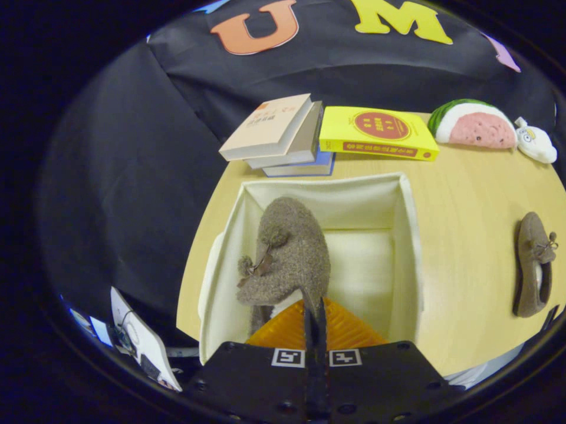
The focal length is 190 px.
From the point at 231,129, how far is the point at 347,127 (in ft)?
2.08

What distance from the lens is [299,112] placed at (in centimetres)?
40.6

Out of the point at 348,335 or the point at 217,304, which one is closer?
the point at 348,335

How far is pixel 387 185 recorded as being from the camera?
16.7 centimetres

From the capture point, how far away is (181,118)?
662 mm

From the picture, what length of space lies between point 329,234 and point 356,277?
9.2 cm

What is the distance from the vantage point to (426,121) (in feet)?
1.22

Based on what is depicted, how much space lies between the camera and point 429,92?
0.39 meters

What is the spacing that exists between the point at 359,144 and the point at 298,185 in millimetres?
234

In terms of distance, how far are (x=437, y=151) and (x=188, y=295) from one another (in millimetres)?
649

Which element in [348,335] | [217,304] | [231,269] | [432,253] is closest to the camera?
[348,335]

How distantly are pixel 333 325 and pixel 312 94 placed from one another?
2.530 ft

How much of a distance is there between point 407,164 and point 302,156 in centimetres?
23.1

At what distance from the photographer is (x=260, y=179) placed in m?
0.47

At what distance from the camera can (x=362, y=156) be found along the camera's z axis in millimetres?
391

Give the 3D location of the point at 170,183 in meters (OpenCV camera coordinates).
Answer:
(-0.503, -0.141, 0.719)

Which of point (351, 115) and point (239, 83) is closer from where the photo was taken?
point (351, 115)

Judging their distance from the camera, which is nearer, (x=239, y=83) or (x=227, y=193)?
(x=227, y=193)

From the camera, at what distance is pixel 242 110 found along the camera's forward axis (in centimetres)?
70.8

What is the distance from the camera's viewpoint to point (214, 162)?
0.89 metres

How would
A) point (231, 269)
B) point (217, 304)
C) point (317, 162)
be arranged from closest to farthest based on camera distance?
point (217, 304) < point (231, 269) < point (317, 162)

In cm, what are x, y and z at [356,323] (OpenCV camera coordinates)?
(4.2, 8.0, 9.1)

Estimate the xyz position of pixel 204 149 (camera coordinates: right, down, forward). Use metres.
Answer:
(-0.394, -0.339, 0.824)
